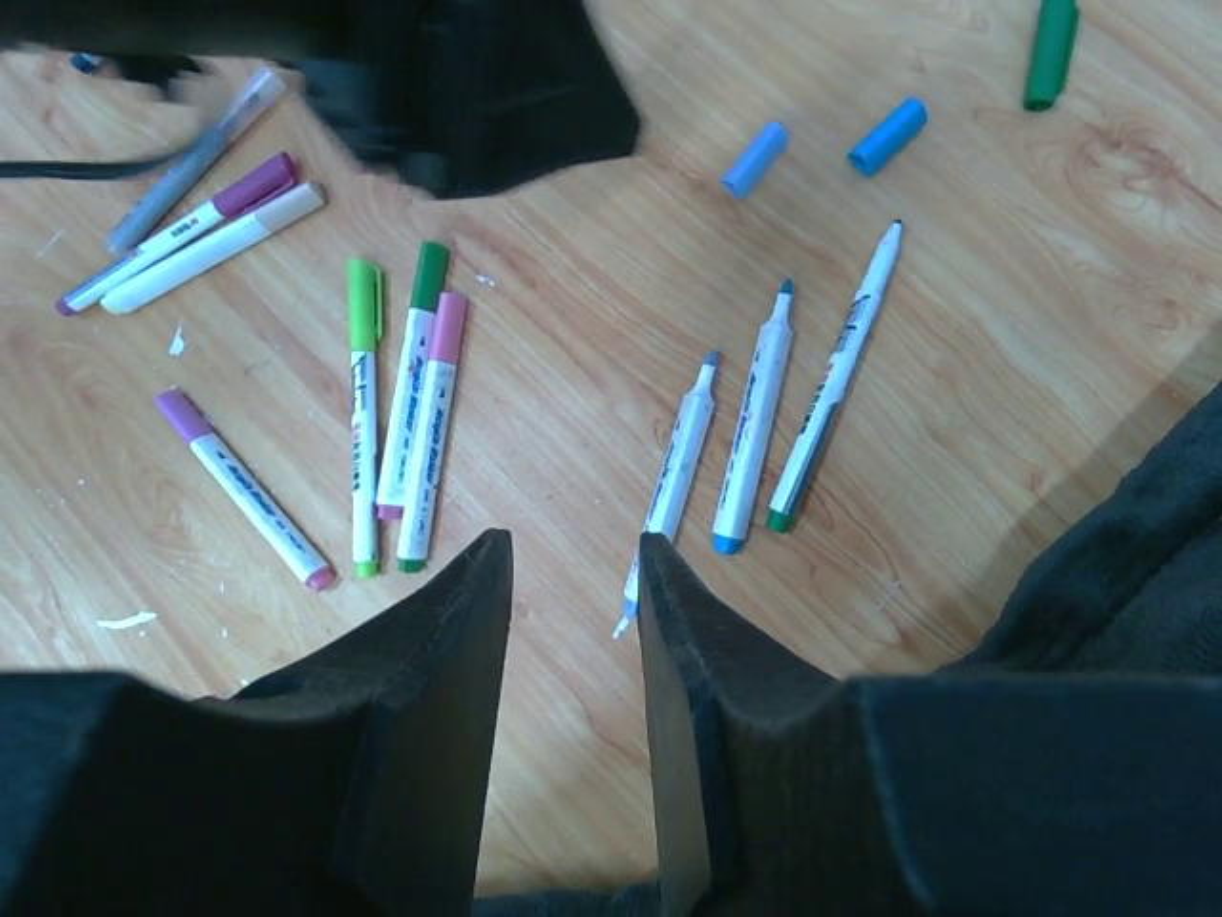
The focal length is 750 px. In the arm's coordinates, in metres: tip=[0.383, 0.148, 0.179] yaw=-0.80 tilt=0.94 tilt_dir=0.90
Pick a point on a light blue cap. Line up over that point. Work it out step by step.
Light blue cap: pixel (755, 157)
Going straight down, the gripper lands at: (659, 523)
Offset right in the picture ≈ 0.041 m
Offset up in the picture ≈ 0.147 m
Picture right, in the arm's axes = (cos(yaw), sin(yaw)) = (cos(-0.80), sin(-0.80)) = (0.697, -0.717)
Picture up, in the arm's axes = (-sin(yaw), cos(yaw)) = (0.717, 0.697)
Move = offset right × picture right + offset up × picture up = 0.041 × (0.697, -0.717) + 0.147 × (0.717, 0.697) = (0.134, 0.073) m
New position = tip + move = (0.383, 0.148) + (0.134, 0.073) = (0.517, 0.221) m
Distance to move = √(0.134² + 0.073²) = 0.153 m
Lined up to begin with (within 0.02 m)? 0.153 ≥ 0.02, so no
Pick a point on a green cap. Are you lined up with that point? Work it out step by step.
Green cap: pixel (1049, 52)
Going straight down, the gripper lands at: (659, 523)
Offset right in the picture ≈ 0.149 m
Offset up in the picture ≈ 0.178 m
Picture right, in the arm's axes = (cos(yaw), sin(yaw)) = (cos(-0.80), sin(-0.80)) = (0.697, -0.717)
Picture up, in the arm's axes = (-sin(yaw), cos(yaw)) = (0.717, 0.697)
Move = offset right × picture right + offset up × picture up = 0.149 × (0.697, -0.717) + 0.178 × (0.717, 0.697) = (0.231, 0.017) m
New position = tip + move = (0.383, 0.148) + (0.231, 0.017) = (0.614, 0.165) m
Distance to move = √(0.231² + 0.017²) = 0.232 m
Lined up (within 0.02 m)? 0.232 ≥ 0.02, so no
